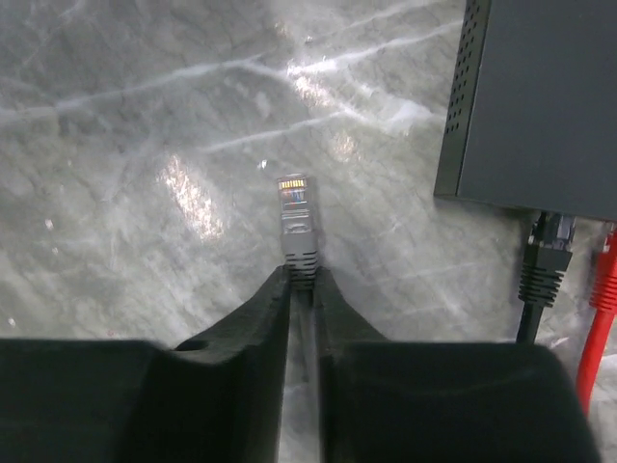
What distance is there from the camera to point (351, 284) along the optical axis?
0.504ft

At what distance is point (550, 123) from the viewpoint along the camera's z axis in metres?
0.123

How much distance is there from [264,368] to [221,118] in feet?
0.334

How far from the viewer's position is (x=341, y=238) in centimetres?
15.2

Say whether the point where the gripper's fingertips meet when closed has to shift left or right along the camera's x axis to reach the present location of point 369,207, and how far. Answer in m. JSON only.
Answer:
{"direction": "right", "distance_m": 0.027}

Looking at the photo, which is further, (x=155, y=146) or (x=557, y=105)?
(x=155, y=146)

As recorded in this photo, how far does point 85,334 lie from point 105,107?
0.093m

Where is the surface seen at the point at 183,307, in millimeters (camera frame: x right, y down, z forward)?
(-54, 32, 155)

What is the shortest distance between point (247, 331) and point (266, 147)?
85mm

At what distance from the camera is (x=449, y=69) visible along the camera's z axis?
14.6 centimetres

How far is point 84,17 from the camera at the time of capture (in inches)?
5.70

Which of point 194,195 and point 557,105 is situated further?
point 194,195

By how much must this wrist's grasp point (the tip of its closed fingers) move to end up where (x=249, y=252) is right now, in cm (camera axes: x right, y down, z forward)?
(-2.1, -0.9, 0.4)

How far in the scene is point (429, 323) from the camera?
15.5 cm

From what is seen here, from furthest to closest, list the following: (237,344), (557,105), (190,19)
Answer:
(190,19) → (557,105) → (237,344)

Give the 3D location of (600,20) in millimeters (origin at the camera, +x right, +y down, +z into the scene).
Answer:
(91, -67, 120)

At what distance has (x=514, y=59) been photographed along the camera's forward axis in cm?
12.1

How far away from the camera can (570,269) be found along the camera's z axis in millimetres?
153

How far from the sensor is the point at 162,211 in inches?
5.96

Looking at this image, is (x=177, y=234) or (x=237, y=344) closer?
(x=237, y=344)

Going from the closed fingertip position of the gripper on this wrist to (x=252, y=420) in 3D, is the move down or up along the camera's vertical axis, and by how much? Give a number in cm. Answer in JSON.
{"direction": "down", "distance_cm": 1.7}

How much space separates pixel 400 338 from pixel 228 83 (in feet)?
0.402

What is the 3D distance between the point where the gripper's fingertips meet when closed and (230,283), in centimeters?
3.0

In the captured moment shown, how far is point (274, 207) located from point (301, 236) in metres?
0.016

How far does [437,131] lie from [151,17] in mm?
119

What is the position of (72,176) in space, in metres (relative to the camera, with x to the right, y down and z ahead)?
(-0.097, -0.021, 0.150)

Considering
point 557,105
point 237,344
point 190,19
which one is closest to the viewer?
point 237,344
